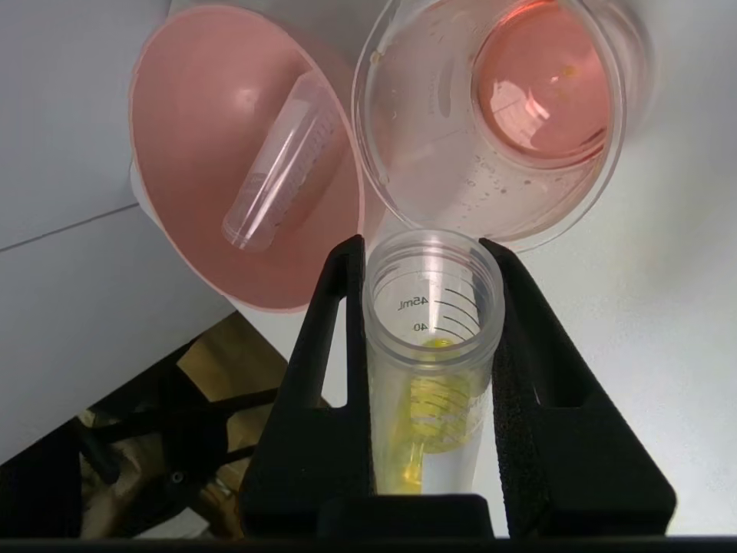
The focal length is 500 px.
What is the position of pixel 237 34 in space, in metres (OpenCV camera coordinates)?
(-0.064, -0.117, 0.241)

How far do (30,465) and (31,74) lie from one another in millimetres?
849

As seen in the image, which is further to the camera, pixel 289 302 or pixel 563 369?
pixel 289 302

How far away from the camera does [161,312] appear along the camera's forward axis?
2.217 feet

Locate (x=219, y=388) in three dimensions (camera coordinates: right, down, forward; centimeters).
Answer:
(-62.3, 46.7, 209.0)

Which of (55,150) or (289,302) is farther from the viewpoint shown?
(55,150)

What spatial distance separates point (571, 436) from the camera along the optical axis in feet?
0.235

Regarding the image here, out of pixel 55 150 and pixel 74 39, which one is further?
pixel 55 150

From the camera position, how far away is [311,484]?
2.70 inches

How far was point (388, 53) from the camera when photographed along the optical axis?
0.488 ft

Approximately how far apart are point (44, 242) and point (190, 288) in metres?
0.301

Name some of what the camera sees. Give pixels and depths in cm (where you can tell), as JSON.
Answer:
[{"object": "yellow tube", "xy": [432, 361], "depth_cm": 9.8}, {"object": "emptied clear tube", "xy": [279, 164]}, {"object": "beaker", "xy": [494, 124]}]

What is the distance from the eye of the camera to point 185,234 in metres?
0.292

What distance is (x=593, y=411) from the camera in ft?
0.247

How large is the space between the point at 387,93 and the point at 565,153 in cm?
11.0

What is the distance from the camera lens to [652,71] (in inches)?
7.83

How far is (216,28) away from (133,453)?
1.016 metres

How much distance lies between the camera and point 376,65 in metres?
0.148
